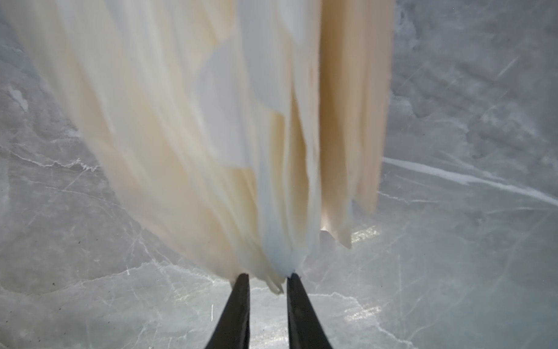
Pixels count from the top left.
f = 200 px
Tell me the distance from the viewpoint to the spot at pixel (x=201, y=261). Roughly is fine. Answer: 15 cm
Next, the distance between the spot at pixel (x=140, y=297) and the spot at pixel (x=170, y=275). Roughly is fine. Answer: 3 cm
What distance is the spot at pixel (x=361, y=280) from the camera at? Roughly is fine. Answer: 14 cm
